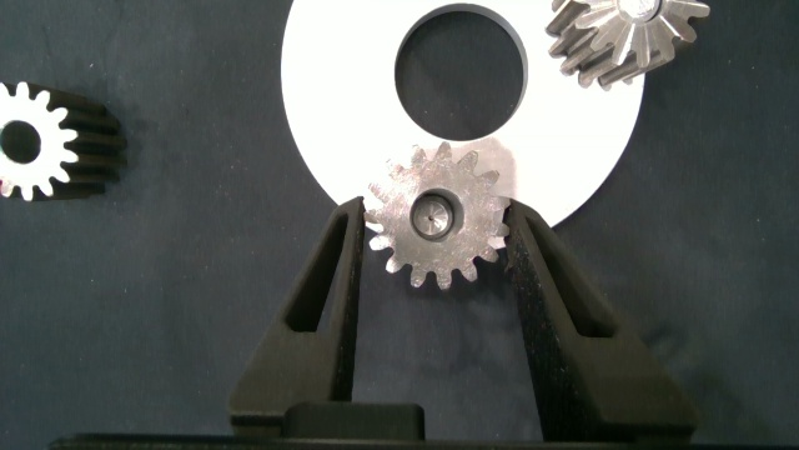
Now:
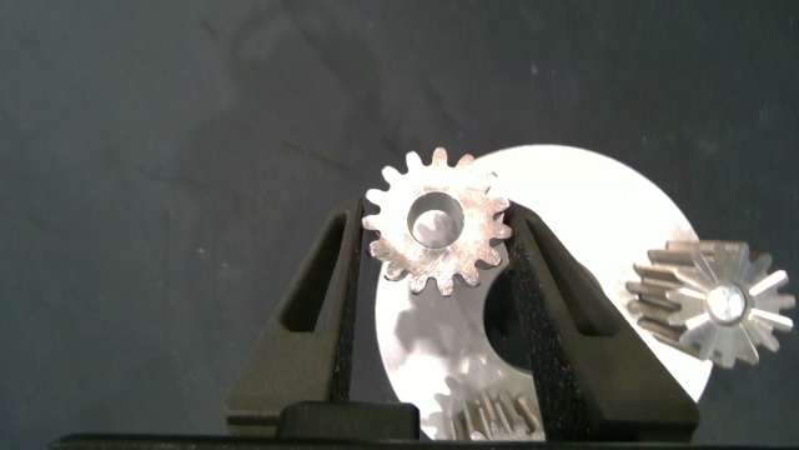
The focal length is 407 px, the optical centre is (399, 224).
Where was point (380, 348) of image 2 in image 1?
[293, 135]
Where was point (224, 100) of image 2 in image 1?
out of view
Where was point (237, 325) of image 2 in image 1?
[145, 139]
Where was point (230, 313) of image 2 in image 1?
[135, 127]
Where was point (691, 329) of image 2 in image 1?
[601, 30]
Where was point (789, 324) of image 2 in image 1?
[707, 7]
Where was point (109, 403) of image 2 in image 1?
[30, 240]
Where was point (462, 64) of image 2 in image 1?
out of view
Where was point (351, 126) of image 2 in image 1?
out of view
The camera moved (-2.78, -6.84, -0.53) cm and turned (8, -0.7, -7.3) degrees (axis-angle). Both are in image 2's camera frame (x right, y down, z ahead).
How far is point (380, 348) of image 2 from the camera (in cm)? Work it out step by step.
Match in image 1: (293, 135)
Lens distortion: small
Without the rotation = (293, 135) rotated by (-8, 0.7, 7.3) degrees = (309, 181)
Parallax in y = 181 - 348 = -167 px
Pixels from centre = 181 - 224 = -43 px
Depth = (focal length × move down - pixels from centre × move ahead) / parallax = (407 × (-6.84) - (-43) × (-0.53)) / (-167) = (-2783.88 - 22.79) / (-167) = -2806.67 / (-167) = 16.8 cm
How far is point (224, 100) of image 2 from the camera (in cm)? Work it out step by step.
Match in image 1: out of view, so can't triangulate
Depth by eye ≈ 18.0 cm
